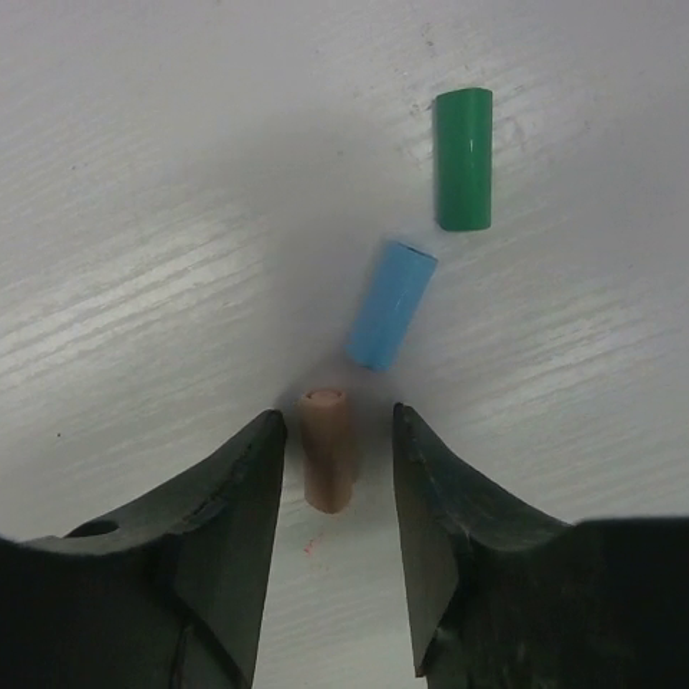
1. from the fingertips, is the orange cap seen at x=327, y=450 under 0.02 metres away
Yes.
